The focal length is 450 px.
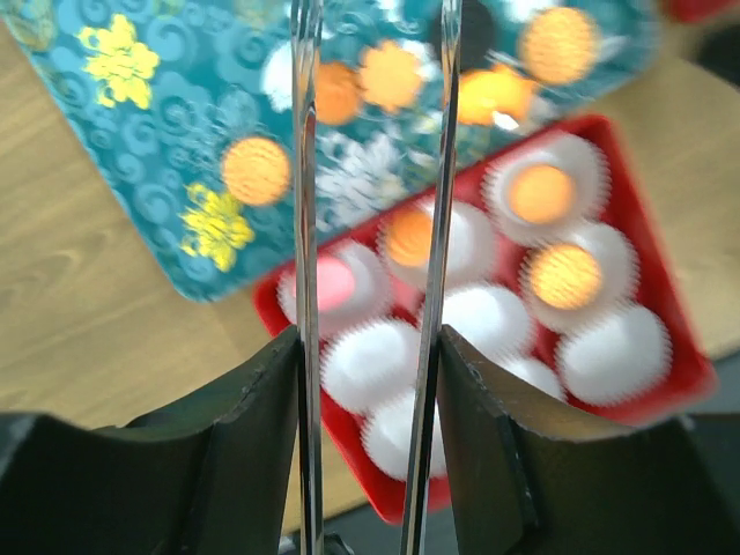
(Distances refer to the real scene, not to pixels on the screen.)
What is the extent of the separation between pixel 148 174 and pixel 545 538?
35.1 cm

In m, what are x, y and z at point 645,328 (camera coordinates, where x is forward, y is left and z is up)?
(0.334, -0.203, -0.036)

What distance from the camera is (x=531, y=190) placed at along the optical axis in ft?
1.048

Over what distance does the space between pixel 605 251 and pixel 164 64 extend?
34.1cm

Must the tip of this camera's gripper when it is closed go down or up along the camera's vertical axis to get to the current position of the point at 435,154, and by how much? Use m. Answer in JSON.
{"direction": "up", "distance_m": 0.109}

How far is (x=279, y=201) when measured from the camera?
1.098ft

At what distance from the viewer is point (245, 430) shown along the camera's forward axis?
8.2 cm

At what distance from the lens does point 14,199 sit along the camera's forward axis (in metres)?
0.344

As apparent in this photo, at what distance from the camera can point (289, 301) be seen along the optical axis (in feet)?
1.073

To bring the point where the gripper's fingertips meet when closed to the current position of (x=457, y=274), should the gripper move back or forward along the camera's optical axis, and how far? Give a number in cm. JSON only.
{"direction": "forward", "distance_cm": 18.4}

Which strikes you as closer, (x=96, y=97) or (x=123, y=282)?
(x=96, y=97)

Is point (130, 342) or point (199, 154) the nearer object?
point (199, 154)

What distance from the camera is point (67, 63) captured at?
31.8cm

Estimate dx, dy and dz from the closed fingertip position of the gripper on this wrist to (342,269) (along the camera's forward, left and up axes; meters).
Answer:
(0.179, 0.021, 0.026)

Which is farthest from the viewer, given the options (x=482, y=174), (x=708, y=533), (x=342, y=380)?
(x=342, y=380)

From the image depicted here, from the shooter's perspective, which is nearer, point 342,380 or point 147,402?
point 342,380

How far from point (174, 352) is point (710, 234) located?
1.403 feet

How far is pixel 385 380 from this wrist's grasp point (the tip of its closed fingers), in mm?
214

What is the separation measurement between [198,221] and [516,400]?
308 millimetres

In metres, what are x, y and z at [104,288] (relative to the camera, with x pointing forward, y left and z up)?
(0.358, 0.215, -0.006)

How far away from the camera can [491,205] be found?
31.7cm

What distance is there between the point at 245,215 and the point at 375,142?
0.110m

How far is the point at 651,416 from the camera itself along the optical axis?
311mm

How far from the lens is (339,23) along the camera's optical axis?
306 mm

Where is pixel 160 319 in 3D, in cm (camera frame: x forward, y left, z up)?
(36.2, 17.2, -3.1)

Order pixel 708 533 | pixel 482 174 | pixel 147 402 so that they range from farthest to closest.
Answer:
pixel 147 402, pixel 482 174, pixel 708 533

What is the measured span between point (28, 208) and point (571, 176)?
40.7 centimetres
